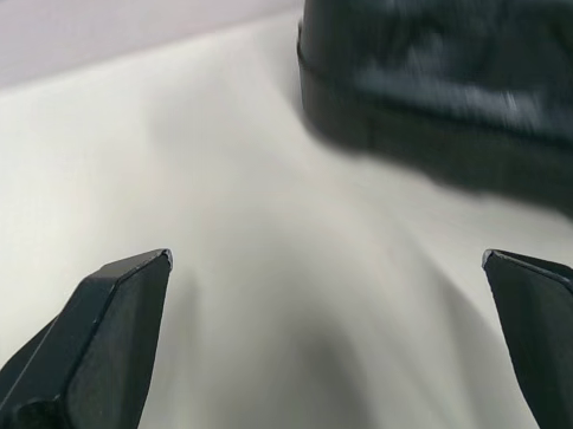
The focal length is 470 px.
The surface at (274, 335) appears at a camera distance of 118 millimetres.
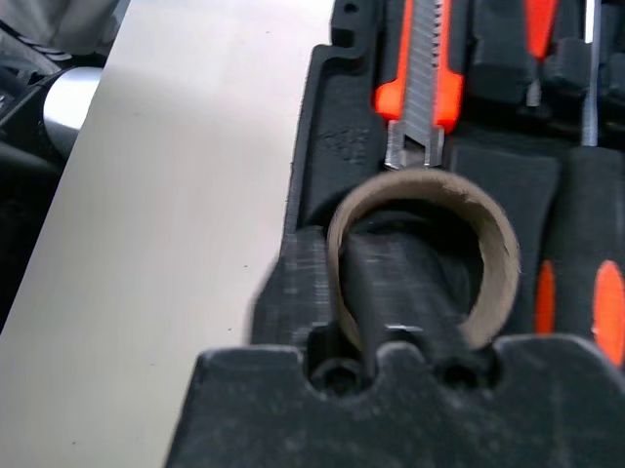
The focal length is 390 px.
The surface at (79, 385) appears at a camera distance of 117 millimetres.
